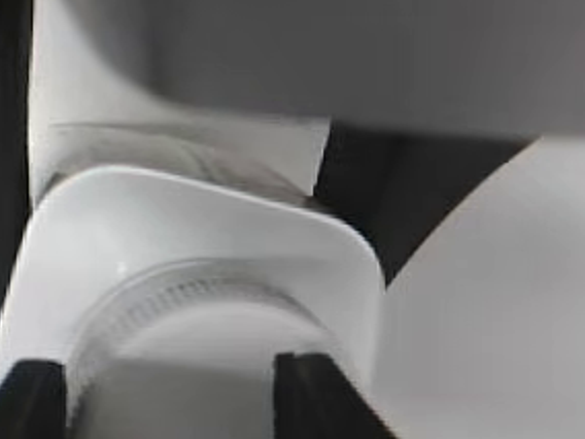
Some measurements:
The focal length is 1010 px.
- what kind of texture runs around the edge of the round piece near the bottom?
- it has a row of fine ridges along its curved edge.
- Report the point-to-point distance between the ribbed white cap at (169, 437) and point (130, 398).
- roughly 0.6cm
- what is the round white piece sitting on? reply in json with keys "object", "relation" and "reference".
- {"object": "round white piece", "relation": "on", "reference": "white item with rounded corners"}
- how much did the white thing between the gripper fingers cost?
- i can't tell its price from a photo.
